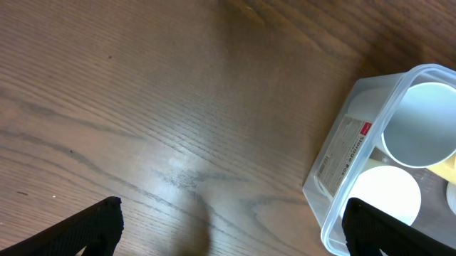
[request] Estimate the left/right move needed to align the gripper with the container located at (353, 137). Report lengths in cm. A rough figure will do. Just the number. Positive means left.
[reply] -12
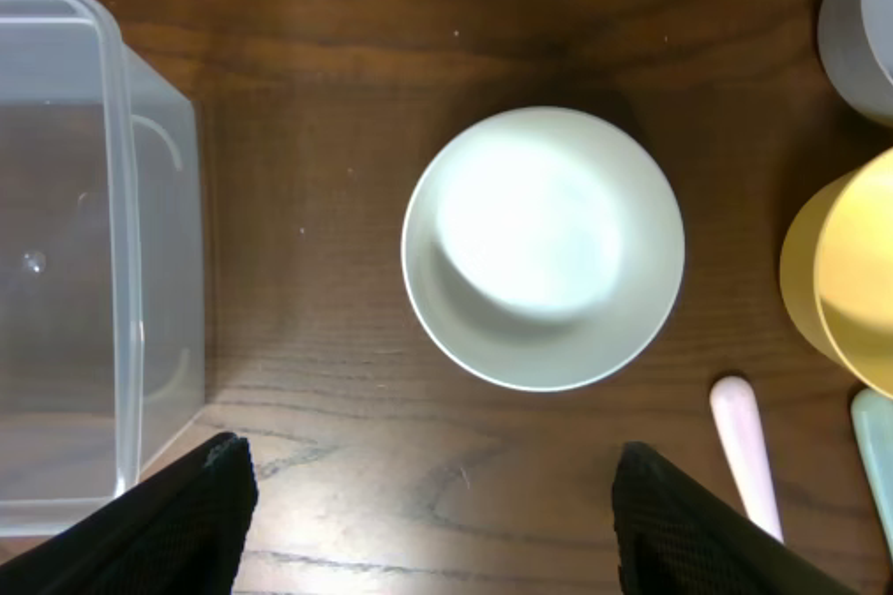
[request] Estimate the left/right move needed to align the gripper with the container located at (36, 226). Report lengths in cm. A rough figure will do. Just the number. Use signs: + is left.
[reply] 20
